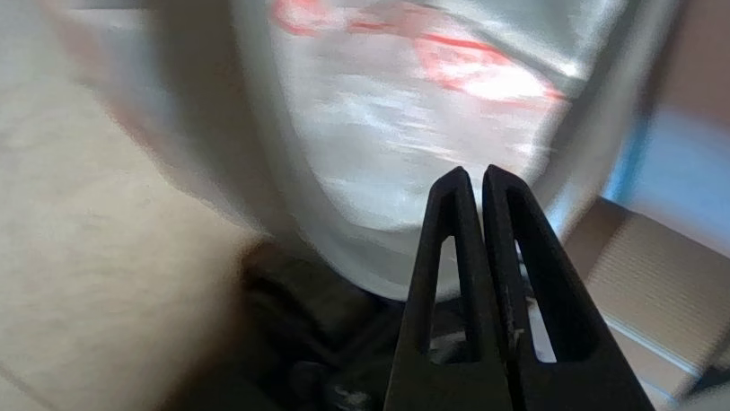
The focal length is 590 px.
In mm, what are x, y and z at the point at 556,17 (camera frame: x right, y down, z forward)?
(83, -82, 245)

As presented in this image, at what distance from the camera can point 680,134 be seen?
1164 millimetres

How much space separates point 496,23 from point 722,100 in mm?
1046

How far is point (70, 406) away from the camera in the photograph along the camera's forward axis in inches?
20.00

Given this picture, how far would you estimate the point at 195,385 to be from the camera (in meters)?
0.609

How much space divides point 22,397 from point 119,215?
162mm

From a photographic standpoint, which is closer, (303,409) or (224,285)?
(303,409)

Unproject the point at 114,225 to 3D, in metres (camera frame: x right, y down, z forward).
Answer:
(-0.183, 0.015, 0.450)

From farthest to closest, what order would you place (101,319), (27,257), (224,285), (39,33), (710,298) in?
(710,298), (224,285), (101,319), (27,257), (39,33)

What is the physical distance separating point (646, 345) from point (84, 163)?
1.102 meters

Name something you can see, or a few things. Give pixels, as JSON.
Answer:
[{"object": "lined bin", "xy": [411, 79]}]

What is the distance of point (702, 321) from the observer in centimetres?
114.1

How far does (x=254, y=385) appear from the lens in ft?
1.695

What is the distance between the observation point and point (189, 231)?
50.6 centimetres

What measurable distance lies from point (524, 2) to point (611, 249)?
1.133 metres

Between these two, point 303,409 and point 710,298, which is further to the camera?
point 710,298

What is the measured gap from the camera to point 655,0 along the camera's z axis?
0.802ft

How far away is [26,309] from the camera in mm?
435
